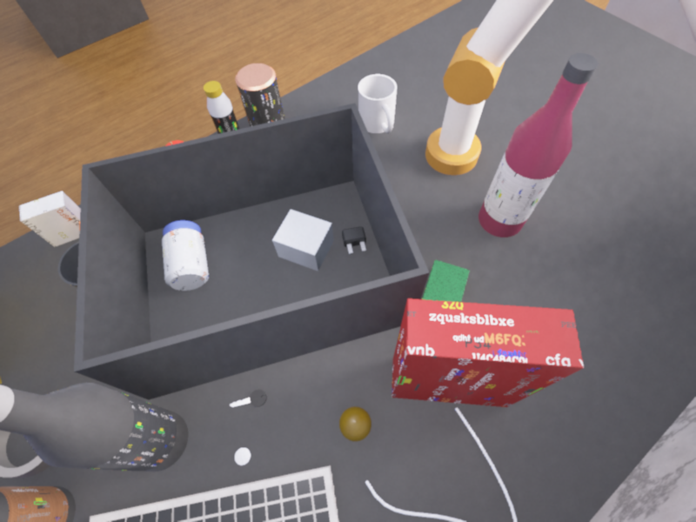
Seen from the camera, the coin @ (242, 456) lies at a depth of fifty-four centimetres.
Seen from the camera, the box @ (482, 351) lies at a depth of thirty-seven centimetres.
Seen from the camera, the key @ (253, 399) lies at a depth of fifty-seven centimetres.
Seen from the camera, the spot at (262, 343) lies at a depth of fifty-one centimetres.
